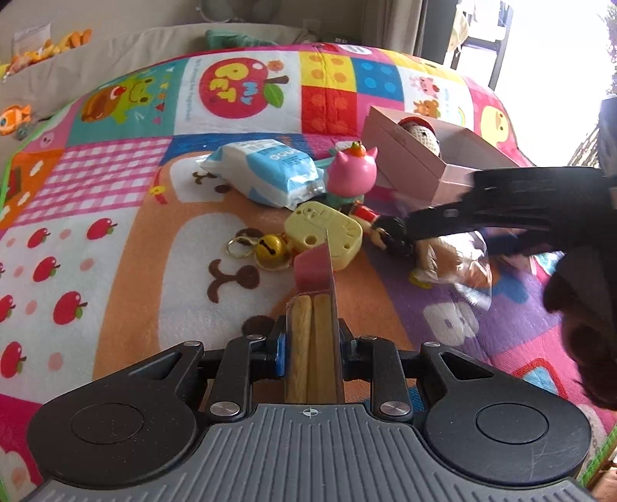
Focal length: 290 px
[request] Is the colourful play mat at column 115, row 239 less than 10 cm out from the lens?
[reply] No.
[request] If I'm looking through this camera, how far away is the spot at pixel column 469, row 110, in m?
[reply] 0.512 m.
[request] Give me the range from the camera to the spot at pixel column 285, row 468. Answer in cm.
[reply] 4.3 cm.
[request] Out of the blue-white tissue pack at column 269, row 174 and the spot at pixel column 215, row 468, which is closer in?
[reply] The spot at pixel column 215, row 468.
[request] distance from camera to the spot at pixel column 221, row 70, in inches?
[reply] 15.3 in.
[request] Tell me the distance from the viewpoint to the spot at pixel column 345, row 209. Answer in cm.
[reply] 24.0 cm.
